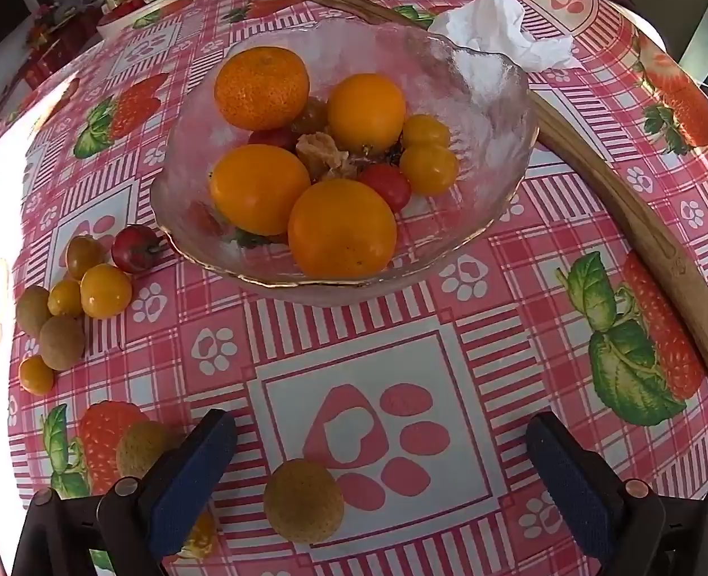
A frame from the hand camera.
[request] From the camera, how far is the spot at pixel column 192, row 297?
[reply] 13.0 centimeters
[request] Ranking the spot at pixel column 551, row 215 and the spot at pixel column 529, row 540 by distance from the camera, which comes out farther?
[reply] the spot at pixel column 551, row 215
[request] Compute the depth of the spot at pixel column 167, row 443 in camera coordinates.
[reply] 9.4 centimeters
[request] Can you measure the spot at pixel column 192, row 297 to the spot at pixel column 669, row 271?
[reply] 20.9 centimeters
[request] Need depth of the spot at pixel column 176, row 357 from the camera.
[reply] 12.2 centimeters
